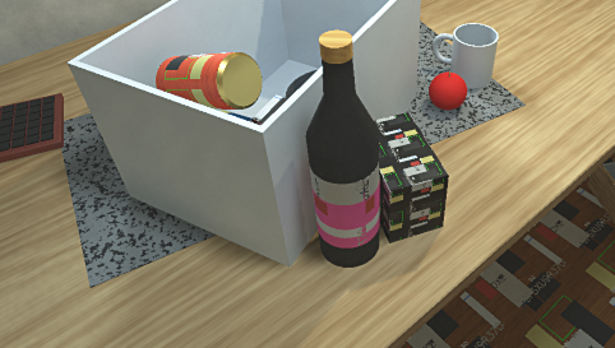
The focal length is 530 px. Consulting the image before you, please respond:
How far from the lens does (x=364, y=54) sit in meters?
0.65

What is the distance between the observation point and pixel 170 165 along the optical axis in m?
0.66

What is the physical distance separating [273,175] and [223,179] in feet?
0.26

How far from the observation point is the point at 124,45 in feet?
2.20

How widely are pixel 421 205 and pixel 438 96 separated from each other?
246 millimetres

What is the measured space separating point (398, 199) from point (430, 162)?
61 millimetres

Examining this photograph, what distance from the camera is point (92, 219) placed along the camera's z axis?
76.1 cm

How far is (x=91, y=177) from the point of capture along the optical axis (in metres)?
0.82

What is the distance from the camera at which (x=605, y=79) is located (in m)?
0.87

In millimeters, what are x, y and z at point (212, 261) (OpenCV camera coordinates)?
(-113, 107, 692)

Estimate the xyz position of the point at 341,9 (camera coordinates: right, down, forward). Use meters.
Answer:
(0.054, -0.263, 0.838)

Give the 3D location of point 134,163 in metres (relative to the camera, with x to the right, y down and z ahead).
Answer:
(-0.210, -0.014, 0.707)

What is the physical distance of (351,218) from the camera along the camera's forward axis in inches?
23.39

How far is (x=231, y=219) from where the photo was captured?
2.194 ft

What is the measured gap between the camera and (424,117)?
0.84 m
